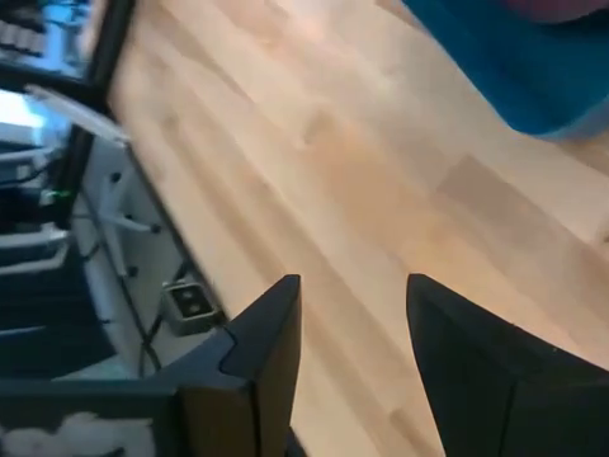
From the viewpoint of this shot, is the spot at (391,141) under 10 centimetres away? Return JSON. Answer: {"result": false}
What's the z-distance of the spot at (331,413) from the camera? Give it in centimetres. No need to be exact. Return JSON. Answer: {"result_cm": 34}
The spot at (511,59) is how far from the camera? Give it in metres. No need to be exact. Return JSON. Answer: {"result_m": 0.24}
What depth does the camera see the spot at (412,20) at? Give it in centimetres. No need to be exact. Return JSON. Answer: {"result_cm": 29}
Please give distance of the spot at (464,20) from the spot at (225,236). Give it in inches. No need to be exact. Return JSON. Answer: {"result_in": 12}
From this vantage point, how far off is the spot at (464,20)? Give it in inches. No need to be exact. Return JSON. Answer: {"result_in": 10}
